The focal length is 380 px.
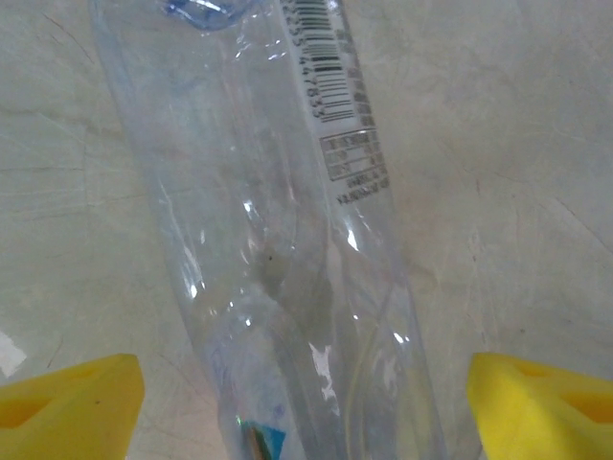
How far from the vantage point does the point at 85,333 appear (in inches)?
4.21

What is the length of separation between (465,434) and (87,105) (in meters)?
0.18

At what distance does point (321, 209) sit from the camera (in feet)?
0.41

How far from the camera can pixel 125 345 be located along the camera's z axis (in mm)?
110

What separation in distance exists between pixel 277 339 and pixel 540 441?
75 mm

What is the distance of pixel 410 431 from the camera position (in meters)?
0.14

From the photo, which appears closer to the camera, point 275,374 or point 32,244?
point 32,244

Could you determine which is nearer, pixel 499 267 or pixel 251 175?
pixel 251 175

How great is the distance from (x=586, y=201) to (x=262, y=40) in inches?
5.82

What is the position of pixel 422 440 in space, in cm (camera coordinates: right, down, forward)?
(4.7, 8.0, 14.2)

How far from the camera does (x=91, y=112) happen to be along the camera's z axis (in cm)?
10.4

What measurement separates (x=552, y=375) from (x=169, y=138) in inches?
4.39

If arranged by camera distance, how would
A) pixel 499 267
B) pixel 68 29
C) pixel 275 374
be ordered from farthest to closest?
pixel 499 267, pixel 275 374, pixel 68 29

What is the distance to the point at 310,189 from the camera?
12.4 centimetres

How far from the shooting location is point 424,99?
0.438 ft

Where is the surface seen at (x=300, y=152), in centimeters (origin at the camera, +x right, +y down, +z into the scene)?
(0.0, -2.5, 12.2)

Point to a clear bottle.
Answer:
(278, 240)

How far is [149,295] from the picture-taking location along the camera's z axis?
11.1 cm
